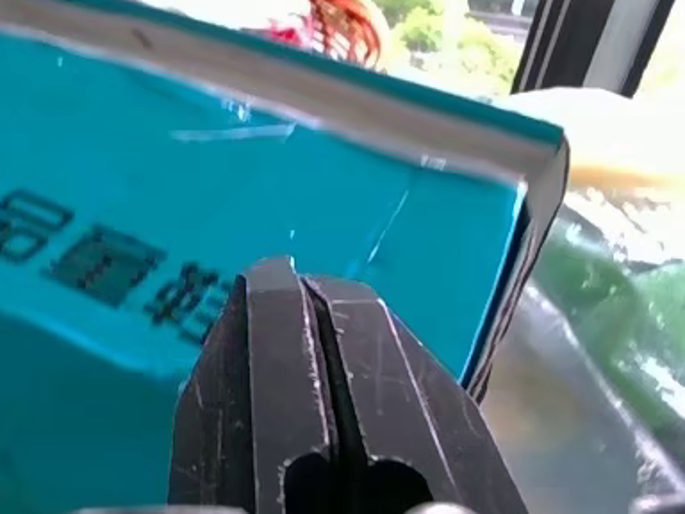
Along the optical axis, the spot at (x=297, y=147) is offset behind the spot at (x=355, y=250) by 3 cm.
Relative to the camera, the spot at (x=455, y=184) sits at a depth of 18 cm.
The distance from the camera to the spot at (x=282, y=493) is 6 cm.
